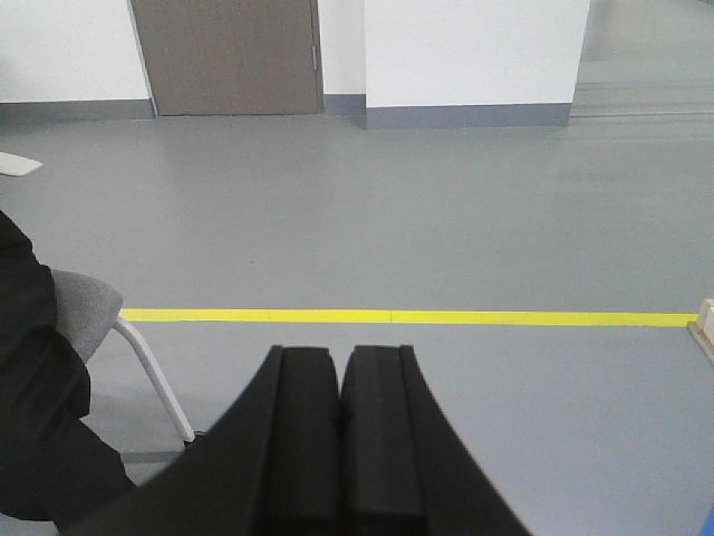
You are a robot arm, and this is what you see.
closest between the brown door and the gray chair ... The gray chair
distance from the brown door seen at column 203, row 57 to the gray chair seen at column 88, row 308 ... 2207 millimetres
